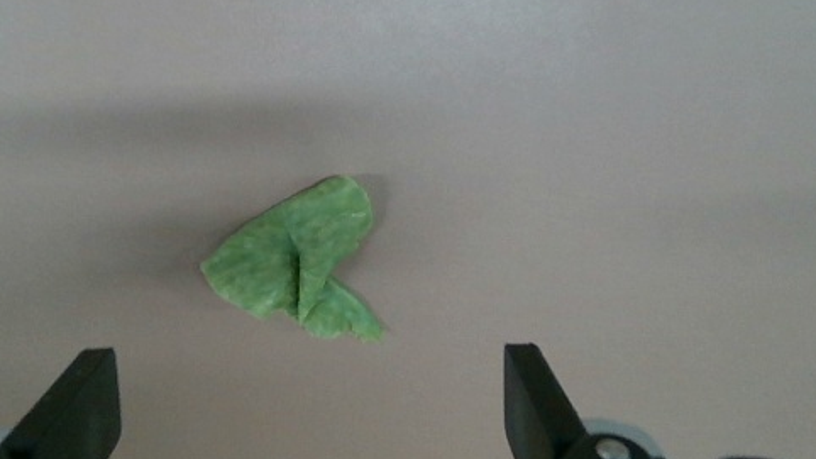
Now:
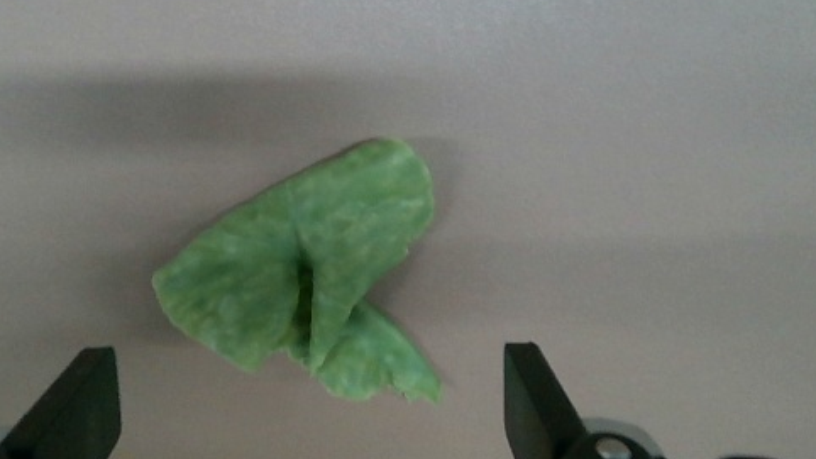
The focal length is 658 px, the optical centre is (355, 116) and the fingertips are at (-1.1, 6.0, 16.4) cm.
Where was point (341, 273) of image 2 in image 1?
[316, 259]
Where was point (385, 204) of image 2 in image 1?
[341, 215]
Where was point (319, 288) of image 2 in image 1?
[303, 268]
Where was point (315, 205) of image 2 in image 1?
[299, 217]
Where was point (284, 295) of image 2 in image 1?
[282, 273]
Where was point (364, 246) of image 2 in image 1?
[330, 242]
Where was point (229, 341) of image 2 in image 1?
[248, 301]
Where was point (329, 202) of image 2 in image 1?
[307, 215]
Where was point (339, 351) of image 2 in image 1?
[317, 309]
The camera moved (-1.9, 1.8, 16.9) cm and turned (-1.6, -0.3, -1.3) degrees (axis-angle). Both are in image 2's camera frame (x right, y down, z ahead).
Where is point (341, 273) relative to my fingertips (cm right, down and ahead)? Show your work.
In image 1: (316, 259)
Lens distortion: small
With the camera's turn undone = (316, 259) rotated by (1.6, 0.3, 1.3) degrees = (317, 239)
Disparity in y = 239 - 273 = -34 px
Pixels from centre = 239 - 116 = 123 px
Depth = (focal length * move down - pixels from centre * move ahead) / disparity = (658 * 1.8 - 123 * 16.9) / (-34) = (1184.4 - 2078.7) / (-34) = -894.3 / (-34) = 26.3 cm
Right of the camera = (x - centre x) * depth / focal length = (341 - 355) * 26.3 / 658 = -0.6 cm
Down from the camera = (y - centre y) * depth / focal length = (273 - 116) * 26.3 / 658 = 6.3 cm
From the fingertips = (right, down, depth) - fingertips = (-0.6, 6.3, 26.3) - (-1.1, 6.0, 16.4) = (0.5, 0.3, 9.9) cm
If I closed now, would that point be between the fingertips? no
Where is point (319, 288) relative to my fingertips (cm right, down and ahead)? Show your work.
In image 1: (303, 268)
Lens distortion: small
With the camera's turn undone = (303, 268) rotated by (1.6, 0.3, 1.3) degrees = (304, 248)
Disparity in y = 248 - 288 = -40 px
Pixels from centre = 248 - 116 = 132 px
Depth = (focal length * move down - pixels from centre * move ahead) / disparity = (658 * 1.8 - 132 * 16.9) / (-40) = (1184.4 - 2230.8) / (-40) = -1046.4 / (-40) = 26.2 cm
Right of the camera = (x - centre x) * depth / focal length = (319 - 355) * 26.2 / 658 = -1.4 cm
Down from the camera = (y - centre y) * depth / focal length = (288 - 116) * 26.2 / 658 = 6.8 cm
From the fingertips = (right, down, depth) - fingertips = (-1.4, 6.8, 26.2) - (-1.1, 6.0, 16.4) = (-0.3, 0.8, 9.8) cm
If I closed now, would that point be between the fingertips? no
